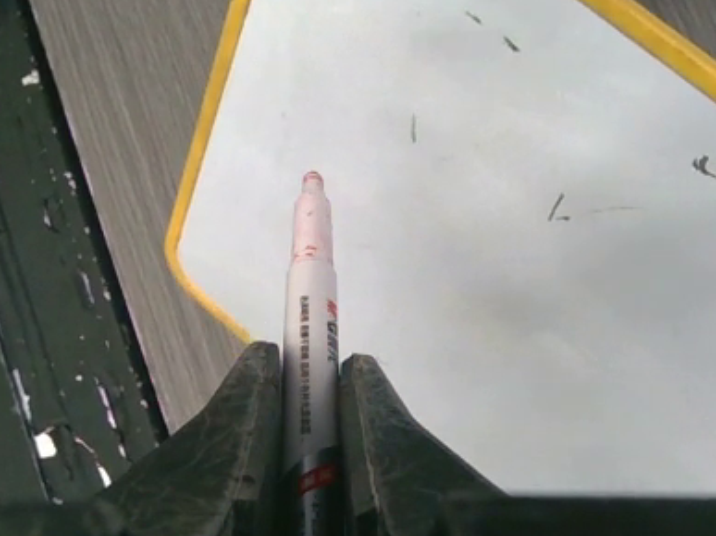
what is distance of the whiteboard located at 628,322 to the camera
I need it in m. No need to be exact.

Looks like 0.22 m.

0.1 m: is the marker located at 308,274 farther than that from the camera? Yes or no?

yes

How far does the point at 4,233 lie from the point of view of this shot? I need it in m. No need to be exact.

Looks like 0.39 m.

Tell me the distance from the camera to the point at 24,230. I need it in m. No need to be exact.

It's roughly 0.38 m from the lens.

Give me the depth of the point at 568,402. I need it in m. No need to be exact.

Estimated at 0.25 m.

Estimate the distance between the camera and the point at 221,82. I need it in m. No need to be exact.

Somewhere near 0.24 m.

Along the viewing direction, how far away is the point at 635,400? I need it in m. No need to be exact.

About 0.23 m from the camera.

